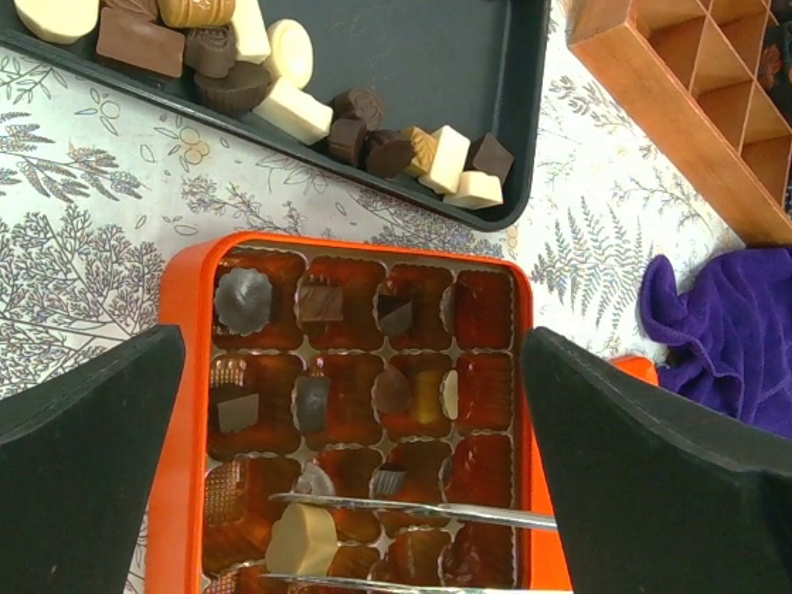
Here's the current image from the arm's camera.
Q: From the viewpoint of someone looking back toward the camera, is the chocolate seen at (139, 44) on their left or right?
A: right
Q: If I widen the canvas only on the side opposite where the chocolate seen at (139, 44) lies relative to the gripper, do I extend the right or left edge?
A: right
